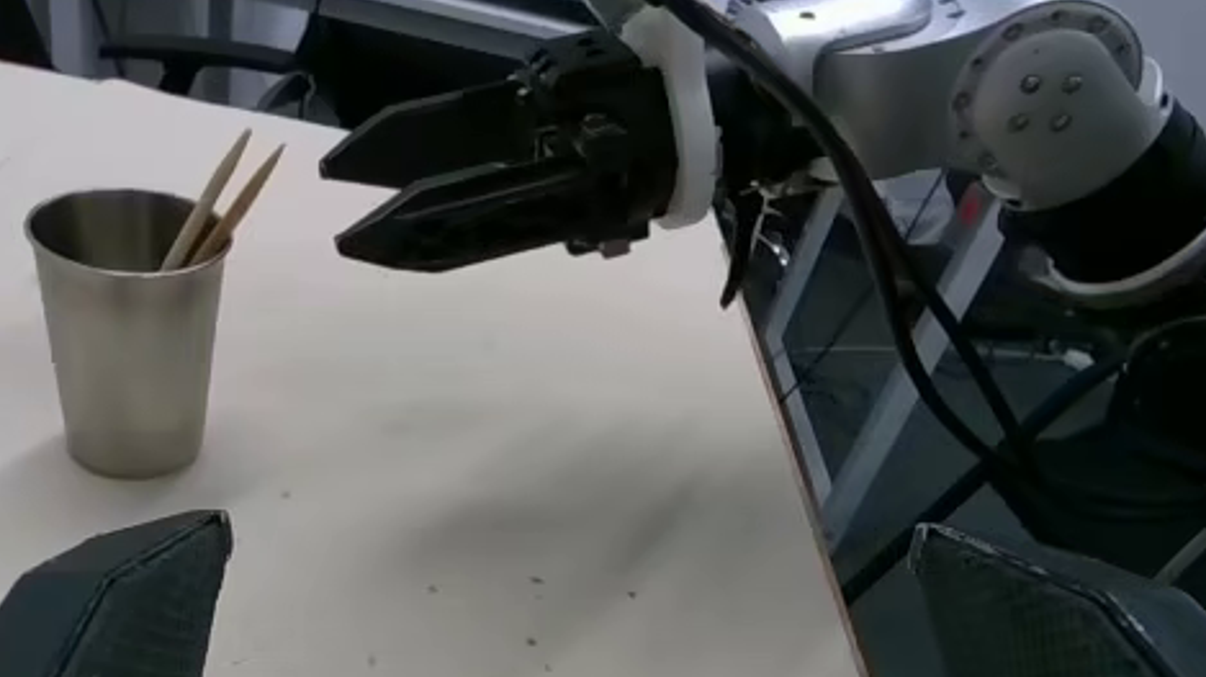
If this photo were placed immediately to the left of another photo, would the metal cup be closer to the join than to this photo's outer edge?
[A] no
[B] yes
A
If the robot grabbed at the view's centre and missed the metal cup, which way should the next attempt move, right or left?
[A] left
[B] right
A
